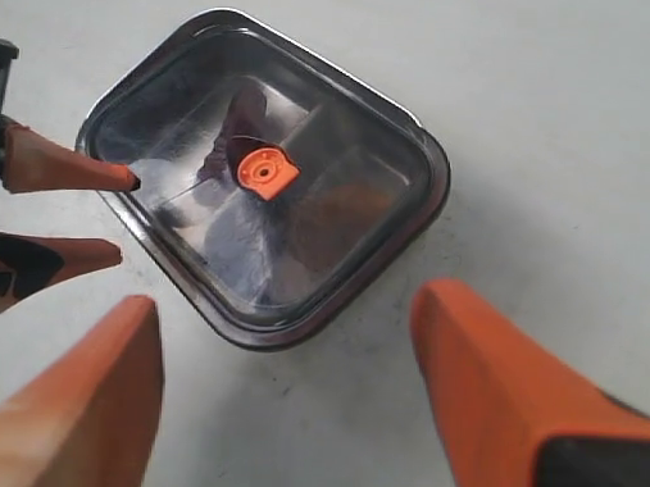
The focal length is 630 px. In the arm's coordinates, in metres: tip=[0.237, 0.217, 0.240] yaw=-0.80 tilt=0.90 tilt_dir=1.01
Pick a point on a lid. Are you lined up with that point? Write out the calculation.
Lid: at (209, 108)
Where the gripper would land, going straight down: (417, 459)
Gap right in the image ~ -0.139 m
Gap up in the image ~ 0.255 m
Image right, in the arm's axes = (cos(yaw), sin(yaw)) = (cos(-0.80), sin(-0.80)) = (0.697, -0.717)
Image up, in the arm's axes = (-sin(yaw), cos(yaw)) = (0.717, 0.697)
Move = gap right * image right + gap up * image up = -0.139 * (0.697, -0.717) + 0.255 * (0.717, 0.697) = (0.086, 0.277) m
New position = tip + move = (0.237, 0.217) + (0.086, 0.277) = (0.323, 0.494) m
Length of the move = sqrt(0.086**2 + 0.277**2) = 0.290 m
Lined up (within 0.02 m)? 0.290 >= 0.02, so no
